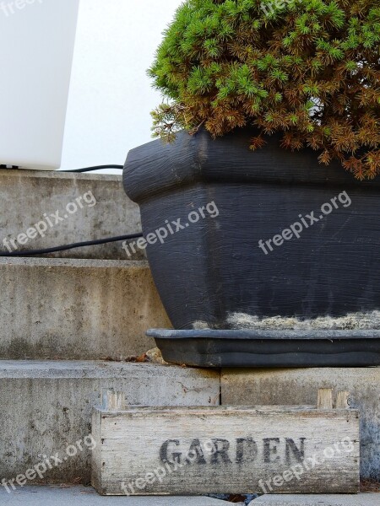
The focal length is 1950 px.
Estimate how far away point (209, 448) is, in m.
2.27
